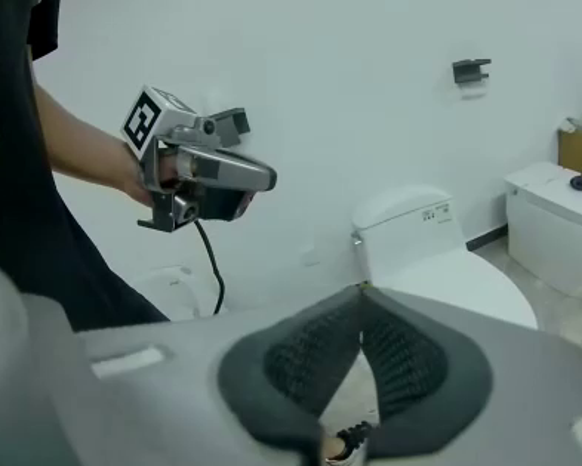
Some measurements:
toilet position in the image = <427, 244>
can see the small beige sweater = no
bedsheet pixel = not in frame
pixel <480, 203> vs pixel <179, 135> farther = pixel <480, 203>
